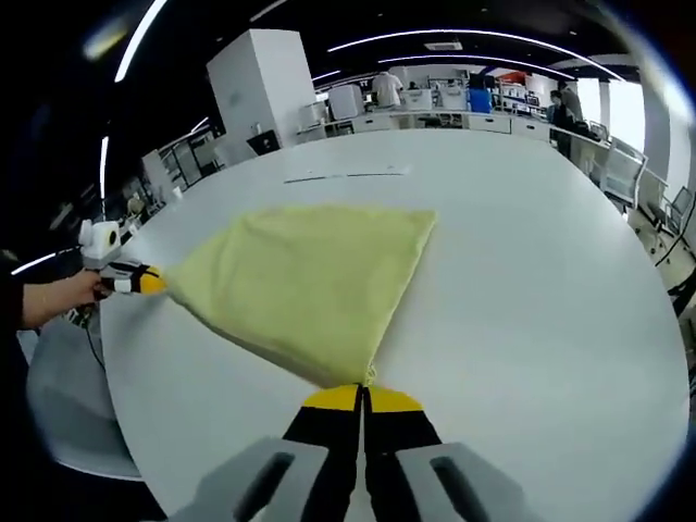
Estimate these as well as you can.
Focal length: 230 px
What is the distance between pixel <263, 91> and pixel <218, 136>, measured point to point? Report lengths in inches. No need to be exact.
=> About 46 inches apart.
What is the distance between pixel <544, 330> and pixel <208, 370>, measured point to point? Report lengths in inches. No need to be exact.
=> About 11 inches apart.
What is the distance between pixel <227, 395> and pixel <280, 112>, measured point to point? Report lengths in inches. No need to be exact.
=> About 117 inches apart.
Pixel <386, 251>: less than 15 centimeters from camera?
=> No
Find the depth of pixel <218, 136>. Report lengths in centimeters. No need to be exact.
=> The camera is 244 centimeters from pixel <218, 136>.
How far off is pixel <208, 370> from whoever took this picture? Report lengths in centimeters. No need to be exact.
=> I'd estimate 16 centimeters.
